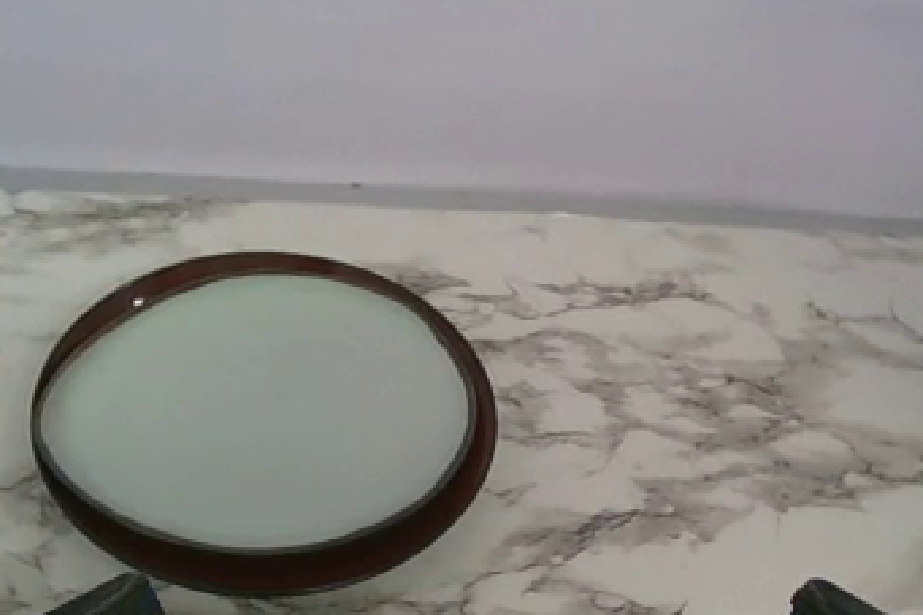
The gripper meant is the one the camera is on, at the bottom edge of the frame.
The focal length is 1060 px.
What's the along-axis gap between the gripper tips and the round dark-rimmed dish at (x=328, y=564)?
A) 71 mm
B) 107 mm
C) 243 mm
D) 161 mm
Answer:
D
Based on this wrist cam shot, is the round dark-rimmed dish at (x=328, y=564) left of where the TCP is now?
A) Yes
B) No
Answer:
A
